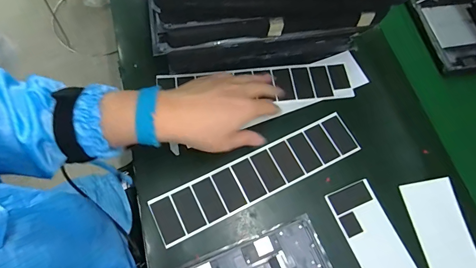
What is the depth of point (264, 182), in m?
0.419
